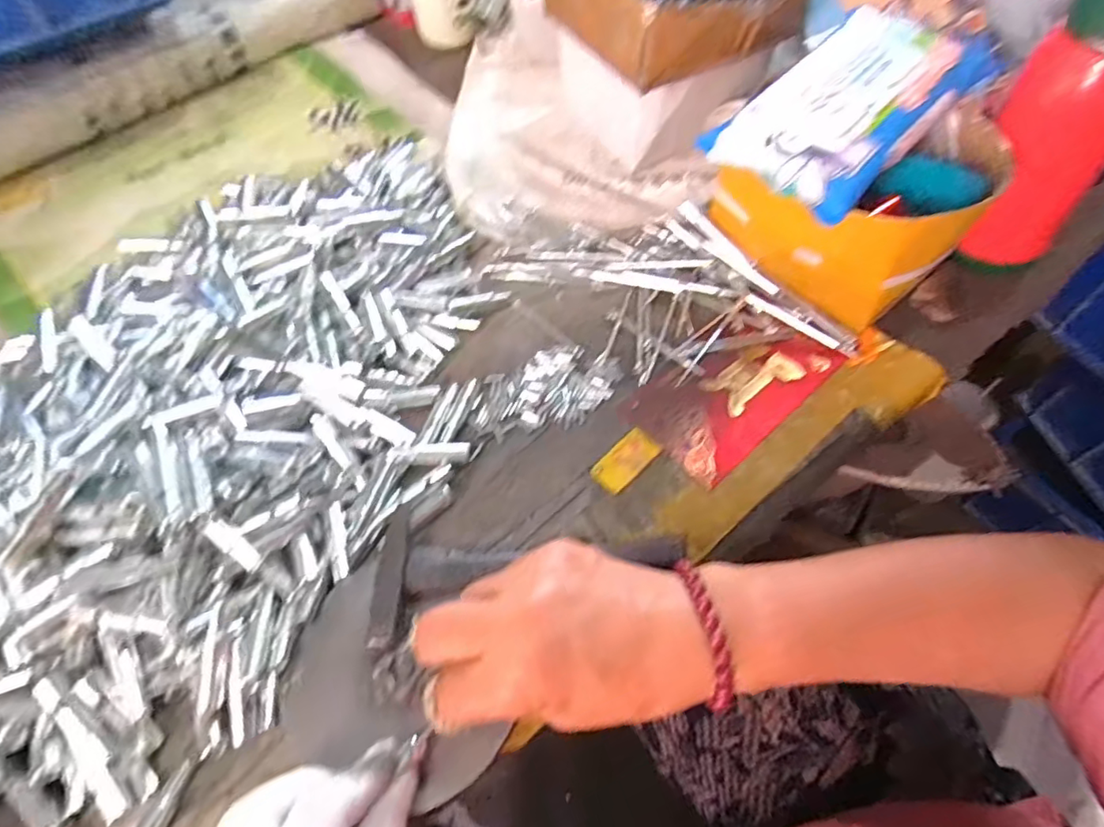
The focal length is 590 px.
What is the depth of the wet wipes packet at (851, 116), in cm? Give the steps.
Edges: (698, 146), (1003, 63)
True size ≈ 20.5 cm
Size in the image = sqrt((1003 - 698)^2 + (146 - 63)^2) = 316 px
Depth = focal length * true size / size in the image = 590 * 20.5 / 316 = 38.3 cm
